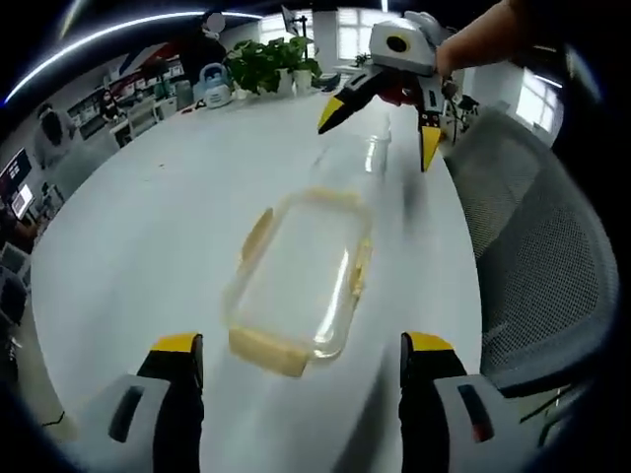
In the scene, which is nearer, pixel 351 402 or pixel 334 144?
pixel 351 402

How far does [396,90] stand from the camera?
208mm

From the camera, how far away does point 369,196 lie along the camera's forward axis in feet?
0.840

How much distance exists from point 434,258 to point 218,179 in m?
0.314

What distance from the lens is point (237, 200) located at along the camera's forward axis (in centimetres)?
25.9

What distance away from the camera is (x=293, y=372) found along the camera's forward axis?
0.427 ft

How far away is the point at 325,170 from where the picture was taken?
0.296 m

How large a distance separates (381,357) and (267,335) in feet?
0.295

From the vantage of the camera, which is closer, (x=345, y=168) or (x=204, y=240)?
(x=204, y=240)

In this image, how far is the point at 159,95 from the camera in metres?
2.393

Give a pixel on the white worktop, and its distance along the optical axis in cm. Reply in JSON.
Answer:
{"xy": [148, 227], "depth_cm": 23.6}

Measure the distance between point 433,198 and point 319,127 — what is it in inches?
7.17

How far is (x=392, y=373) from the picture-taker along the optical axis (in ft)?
0.408

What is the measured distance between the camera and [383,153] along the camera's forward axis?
1.109 feet

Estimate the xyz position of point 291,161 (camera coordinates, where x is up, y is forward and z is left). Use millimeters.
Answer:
(124, 319, 30)

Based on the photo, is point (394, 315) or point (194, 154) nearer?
point (394, 315)

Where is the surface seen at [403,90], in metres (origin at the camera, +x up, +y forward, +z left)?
(0.197, 0.204, -0.124)

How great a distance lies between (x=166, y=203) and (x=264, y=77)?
0.637 m
